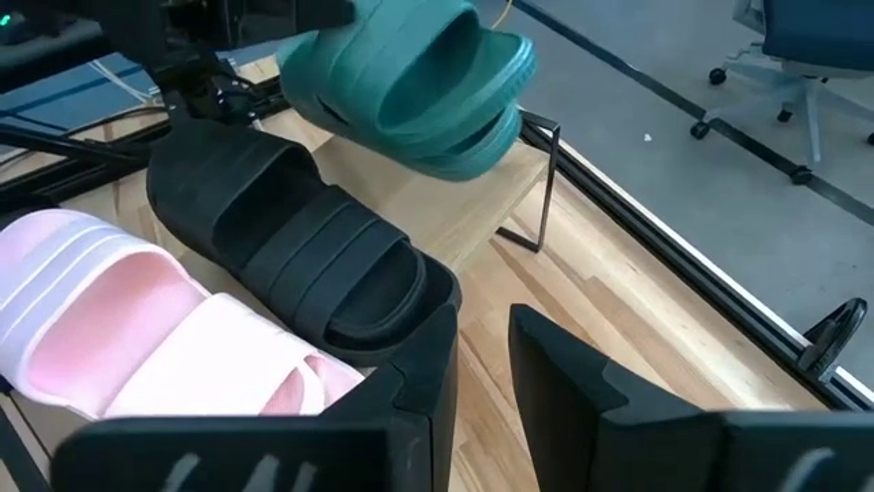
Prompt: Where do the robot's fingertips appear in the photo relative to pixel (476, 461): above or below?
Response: Above

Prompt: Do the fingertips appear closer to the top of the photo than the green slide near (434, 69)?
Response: No

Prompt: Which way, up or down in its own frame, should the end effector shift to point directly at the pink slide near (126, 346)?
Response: down

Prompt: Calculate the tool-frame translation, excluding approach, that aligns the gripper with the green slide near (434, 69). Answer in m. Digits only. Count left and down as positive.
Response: [0.018, -0.063]

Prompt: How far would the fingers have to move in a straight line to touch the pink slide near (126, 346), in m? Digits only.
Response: 0.252

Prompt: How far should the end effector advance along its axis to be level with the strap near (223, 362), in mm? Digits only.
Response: 110

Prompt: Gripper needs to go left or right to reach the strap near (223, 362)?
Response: left

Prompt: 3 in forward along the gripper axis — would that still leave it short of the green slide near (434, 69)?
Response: Yes

